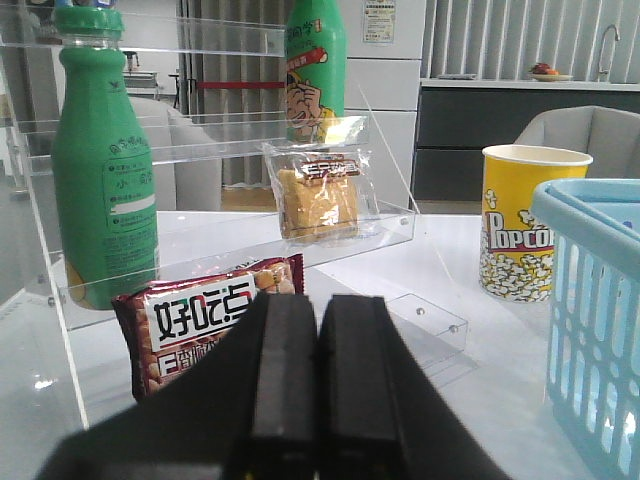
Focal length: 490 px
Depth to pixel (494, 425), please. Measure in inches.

15.7 inches

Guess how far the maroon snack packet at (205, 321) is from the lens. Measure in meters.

0.343 meters

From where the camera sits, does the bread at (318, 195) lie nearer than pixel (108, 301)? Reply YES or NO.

NO

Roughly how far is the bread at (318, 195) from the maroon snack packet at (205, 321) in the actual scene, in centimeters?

17.3 centimeters

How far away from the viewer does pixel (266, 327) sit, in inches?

3.8 inches

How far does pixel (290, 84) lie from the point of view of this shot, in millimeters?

517 millimeters

